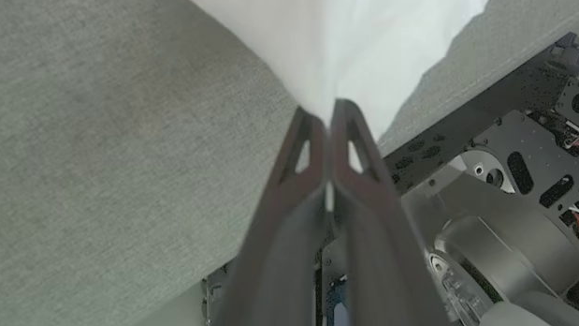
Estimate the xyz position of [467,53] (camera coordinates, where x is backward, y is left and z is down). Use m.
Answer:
(-0.249, -0.103, -0.062)

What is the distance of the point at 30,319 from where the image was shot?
0.233 meters

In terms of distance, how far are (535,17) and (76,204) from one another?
269 millimetres

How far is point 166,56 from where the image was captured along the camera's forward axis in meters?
0.205

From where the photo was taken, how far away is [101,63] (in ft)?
0.655

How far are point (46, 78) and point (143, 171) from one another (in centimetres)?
5.8

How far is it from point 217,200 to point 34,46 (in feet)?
0.345

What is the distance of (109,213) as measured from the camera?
22.5 cm

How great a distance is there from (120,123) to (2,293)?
0.092 meters

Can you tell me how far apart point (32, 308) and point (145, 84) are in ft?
0.377

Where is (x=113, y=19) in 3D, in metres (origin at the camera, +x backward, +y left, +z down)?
(-0.194, 0.074, -0.061)

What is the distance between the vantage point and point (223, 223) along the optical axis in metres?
0.241

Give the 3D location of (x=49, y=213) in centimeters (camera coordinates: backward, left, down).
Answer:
(-21.8, 10.5, 2.1)

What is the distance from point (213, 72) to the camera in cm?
21.3

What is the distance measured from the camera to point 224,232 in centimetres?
24.3

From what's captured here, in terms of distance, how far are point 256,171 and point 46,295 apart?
10.9cm

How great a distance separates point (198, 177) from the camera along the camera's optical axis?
0.229 m

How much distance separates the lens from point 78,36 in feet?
0.635
